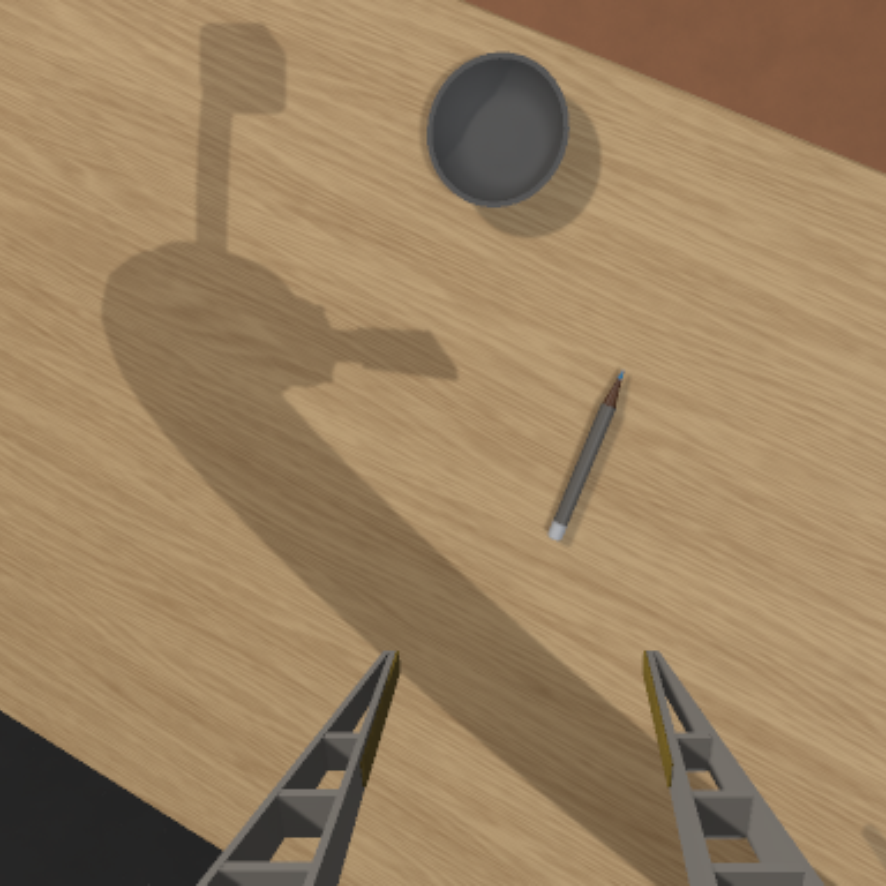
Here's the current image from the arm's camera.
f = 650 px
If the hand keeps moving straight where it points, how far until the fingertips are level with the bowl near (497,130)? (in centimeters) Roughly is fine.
25 centimetres
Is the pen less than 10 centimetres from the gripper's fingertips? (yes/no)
no
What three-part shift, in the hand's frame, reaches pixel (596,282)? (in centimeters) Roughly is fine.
4 centimetres right / 7 centimetres up / 23 centimetres forward
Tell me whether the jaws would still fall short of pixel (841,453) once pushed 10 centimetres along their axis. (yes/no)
yes
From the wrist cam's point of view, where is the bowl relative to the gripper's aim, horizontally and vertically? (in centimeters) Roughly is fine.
2 centimetres left / 15 centimetres up
